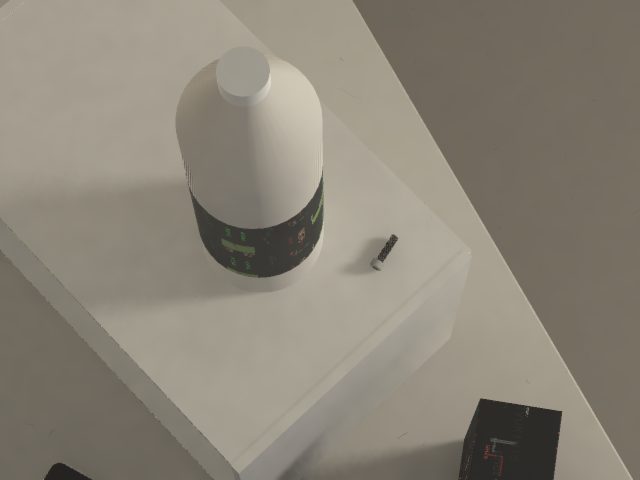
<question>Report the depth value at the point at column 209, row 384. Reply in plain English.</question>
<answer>The point at column 209, row 384 is at a depth of 1.28 metres.</answer>
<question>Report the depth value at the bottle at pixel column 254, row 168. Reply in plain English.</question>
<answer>The bottle at pixel column 254, row 168 is at a depth of 1.06 metres.</answer>
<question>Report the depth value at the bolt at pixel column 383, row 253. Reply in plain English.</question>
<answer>The bolt at pixel column 383, row 253 is at a depth of 1.30 metres.</answer>
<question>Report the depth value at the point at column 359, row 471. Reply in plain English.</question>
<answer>The point at column 359, row 471 is at a depth of 1.51 metres.</answer>
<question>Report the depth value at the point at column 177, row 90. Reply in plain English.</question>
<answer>The point at column 177, row 90 is at a depth of 1.34 metres.</answer>
